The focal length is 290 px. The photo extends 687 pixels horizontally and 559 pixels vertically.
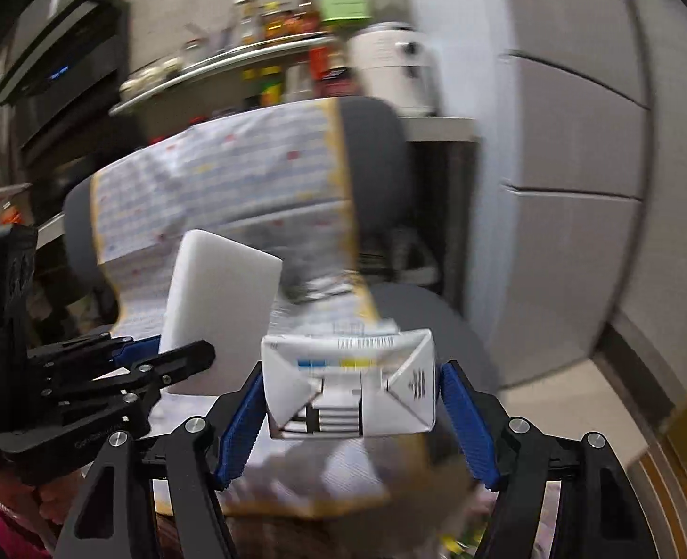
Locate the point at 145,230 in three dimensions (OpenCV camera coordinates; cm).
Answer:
(-41.2, -10.6, 49.8)

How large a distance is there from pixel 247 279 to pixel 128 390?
0.343ft

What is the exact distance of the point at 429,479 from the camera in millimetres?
229

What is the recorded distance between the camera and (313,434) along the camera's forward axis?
0.089 metres

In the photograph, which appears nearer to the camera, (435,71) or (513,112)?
(513,112)

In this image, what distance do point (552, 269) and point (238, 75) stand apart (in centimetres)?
108.9

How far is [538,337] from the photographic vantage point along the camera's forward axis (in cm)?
66.3

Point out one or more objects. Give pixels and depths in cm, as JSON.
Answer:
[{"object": "milk carton", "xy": [351, 387], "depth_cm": 9.2}]

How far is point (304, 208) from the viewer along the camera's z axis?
1.657 ft

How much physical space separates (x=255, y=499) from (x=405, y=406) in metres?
0.255

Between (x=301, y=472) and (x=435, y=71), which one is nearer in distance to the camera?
(x=301, y=472)

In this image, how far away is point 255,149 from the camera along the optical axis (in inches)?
18.69

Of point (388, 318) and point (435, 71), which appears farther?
point (435, 71)

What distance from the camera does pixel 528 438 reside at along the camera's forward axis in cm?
5.7

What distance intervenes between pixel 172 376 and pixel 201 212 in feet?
1.402

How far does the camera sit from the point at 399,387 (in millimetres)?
93

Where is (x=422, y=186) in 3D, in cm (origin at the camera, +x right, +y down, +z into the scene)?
(27.0, -32.4, 95.0)

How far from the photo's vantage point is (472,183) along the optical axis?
25.00 inches
